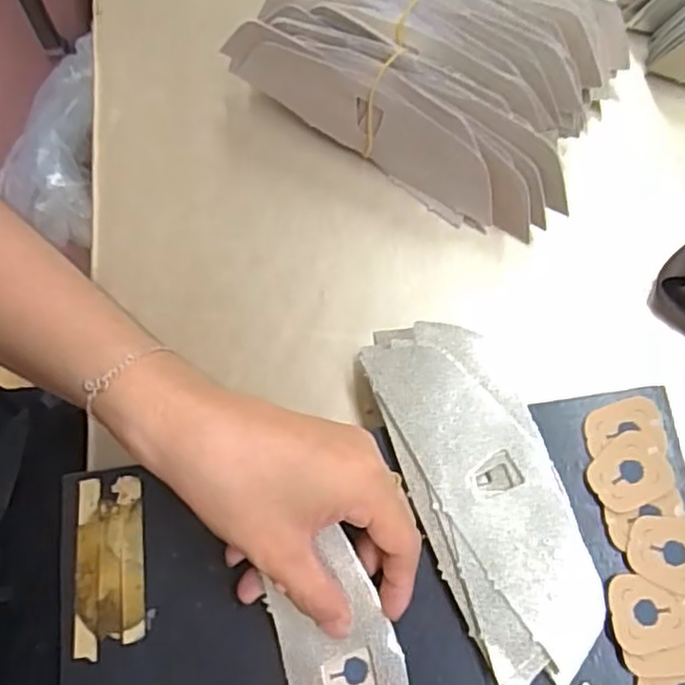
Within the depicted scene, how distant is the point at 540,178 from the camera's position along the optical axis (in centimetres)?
36.0

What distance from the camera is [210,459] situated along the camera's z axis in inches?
10.61

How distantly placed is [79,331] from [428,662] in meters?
0.209

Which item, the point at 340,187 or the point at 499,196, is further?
the point at 340,187

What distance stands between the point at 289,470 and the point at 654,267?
0.807ft

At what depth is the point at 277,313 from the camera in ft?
1.299

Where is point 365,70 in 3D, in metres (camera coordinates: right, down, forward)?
(0.014, -0.145, 0.370)

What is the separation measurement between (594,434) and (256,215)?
23.3 centimetres

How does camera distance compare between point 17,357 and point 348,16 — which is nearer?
point 17,357

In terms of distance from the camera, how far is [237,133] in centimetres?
44.1

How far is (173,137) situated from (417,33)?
0.545 feet

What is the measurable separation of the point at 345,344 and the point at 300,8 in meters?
0.189

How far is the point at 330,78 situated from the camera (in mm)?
382

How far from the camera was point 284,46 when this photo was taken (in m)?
0.388

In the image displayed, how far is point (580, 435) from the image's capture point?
327mm

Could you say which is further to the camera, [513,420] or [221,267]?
[221,267]

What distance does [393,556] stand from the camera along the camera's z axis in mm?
285

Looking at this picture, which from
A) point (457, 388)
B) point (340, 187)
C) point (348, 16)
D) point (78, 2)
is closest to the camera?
point (457, 388)

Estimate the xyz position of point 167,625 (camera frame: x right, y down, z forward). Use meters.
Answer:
(-0.080, 0.132, 0.326)

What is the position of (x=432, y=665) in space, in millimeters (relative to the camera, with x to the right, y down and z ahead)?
(42, 148, 304)

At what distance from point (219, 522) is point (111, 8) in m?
0.363

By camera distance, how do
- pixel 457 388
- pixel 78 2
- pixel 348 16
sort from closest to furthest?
pixel 457 388 < pixel 348 16 < pixel 78 2

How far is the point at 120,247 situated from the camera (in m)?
0.413
